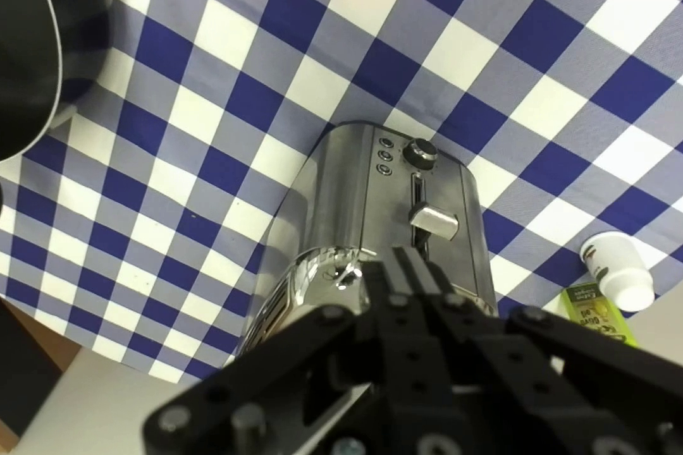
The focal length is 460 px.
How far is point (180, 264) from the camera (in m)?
0.549
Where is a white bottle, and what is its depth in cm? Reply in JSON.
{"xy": [616, 268], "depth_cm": 41.1}
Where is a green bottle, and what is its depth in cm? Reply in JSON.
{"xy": [596, 310], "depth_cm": 45.2}
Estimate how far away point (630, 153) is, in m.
0.392
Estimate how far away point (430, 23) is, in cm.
35.6
